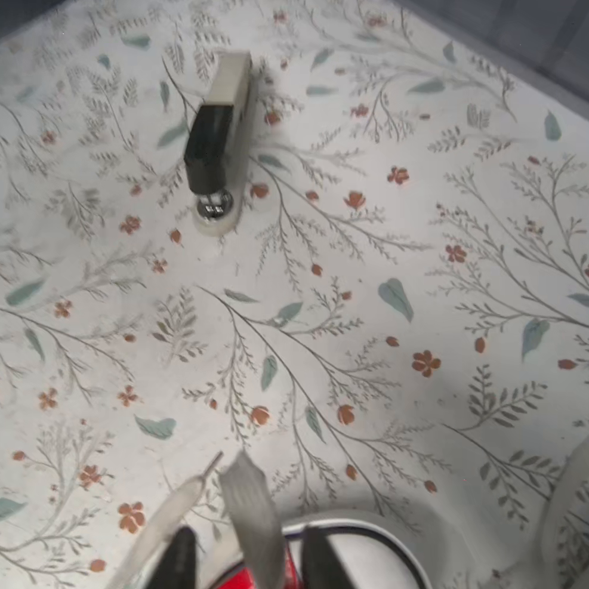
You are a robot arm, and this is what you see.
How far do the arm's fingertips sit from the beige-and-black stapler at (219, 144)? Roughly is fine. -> around 9 in
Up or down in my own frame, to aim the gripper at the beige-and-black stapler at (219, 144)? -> up
